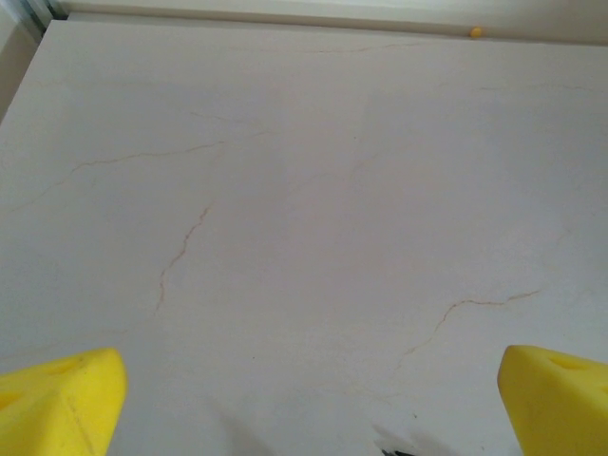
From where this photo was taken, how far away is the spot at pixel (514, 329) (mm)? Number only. 273
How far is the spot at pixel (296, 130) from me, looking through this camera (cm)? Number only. 34.7
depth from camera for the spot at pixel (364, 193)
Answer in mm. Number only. 320
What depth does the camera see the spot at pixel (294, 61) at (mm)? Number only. 385
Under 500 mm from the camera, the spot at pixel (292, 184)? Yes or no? Yes
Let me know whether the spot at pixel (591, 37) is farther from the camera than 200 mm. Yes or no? Yes
